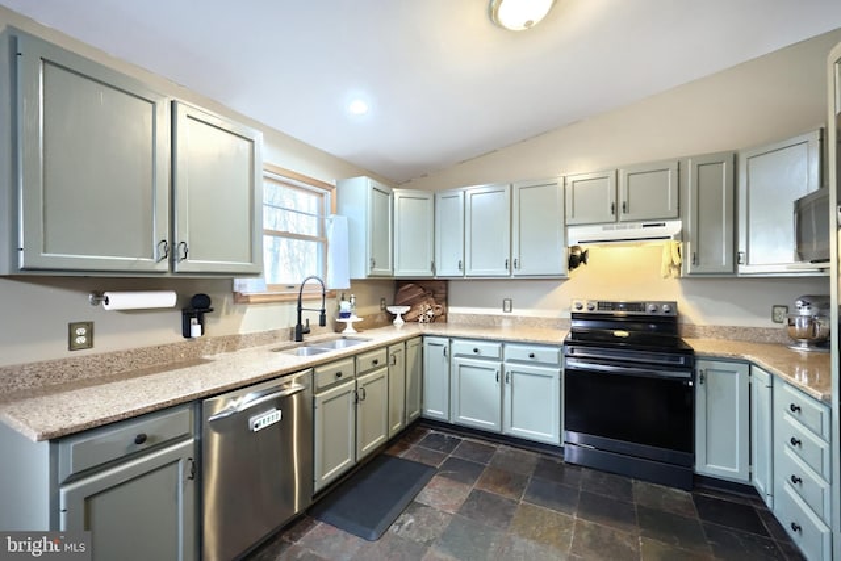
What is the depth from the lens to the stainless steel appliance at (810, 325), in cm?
227.5
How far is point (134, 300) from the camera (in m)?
1.66
